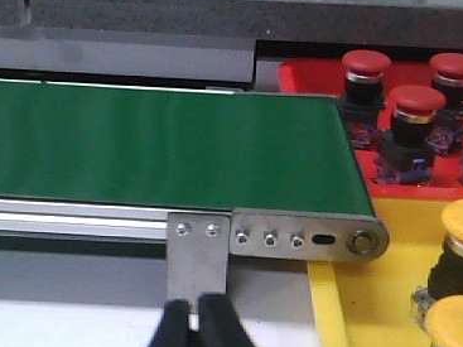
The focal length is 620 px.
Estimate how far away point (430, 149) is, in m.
0.444
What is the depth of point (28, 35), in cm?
62.1
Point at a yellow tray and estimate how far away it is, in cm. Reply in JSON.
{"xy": [374, 345], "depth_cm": 33.3}
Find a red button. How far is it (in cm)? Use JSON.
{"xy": [362, 61], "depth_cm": 49.1}
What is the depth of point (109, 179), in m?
0.341
